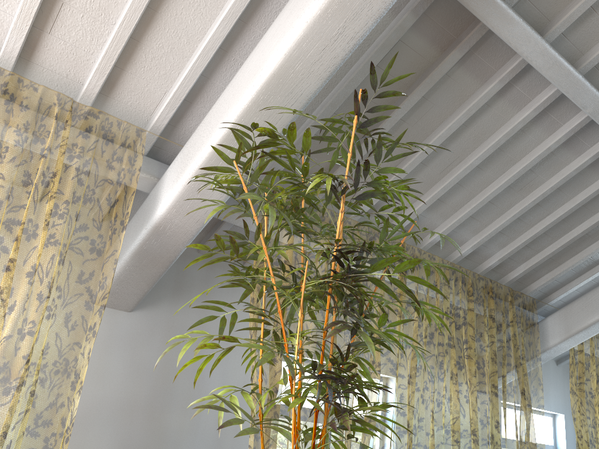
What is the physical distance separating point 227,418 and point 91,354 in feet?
3.80

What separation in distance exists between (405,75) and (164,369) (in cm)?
273

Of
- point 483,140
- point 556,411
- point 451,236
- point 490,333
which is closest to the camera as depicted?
point 483,140

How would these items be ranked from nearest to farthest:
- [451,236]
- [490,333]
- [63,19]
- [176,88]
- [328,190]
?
[328,190]
[63,19]
[176,88]
[451,236]
[490,333]

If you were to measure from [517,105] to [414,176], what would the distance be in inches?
34.5

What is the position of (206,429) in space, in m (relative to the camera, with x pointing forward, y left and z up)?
(3.92, 0.69, -1.52)

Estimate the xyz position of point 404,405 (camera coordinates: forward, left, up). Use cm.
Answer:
(832, -165, -285)

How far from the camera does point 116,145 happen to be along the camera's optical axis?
31.5 ft

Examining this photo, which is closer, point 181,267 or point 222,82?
point 222,82

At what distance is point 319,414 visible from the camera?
8.10 metres

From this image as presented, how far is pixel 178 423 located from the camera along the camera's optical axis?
12.4ft

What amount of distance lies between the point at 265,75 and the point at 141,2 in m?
0.77

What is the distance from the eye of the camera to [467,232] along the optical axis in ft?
15.4

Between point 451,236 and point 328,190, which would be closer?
point 328,190

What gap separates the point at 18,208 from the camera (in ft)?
30.6

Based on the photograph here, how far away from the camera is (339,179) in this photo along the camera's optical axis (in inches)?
155

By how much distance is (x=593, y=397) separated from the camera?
10.7 m

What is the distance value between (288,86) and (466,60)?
1.39 meters

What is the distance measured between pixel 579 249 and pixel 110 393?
4.46 m

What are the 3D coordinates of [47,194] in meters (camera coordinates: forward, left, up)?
(9.30, 4.44, 0.52)

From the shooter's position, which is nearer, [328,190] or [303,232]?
[328,190]

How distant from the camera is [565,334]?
5.36 metres

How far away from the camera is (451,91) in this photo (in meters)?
3.50
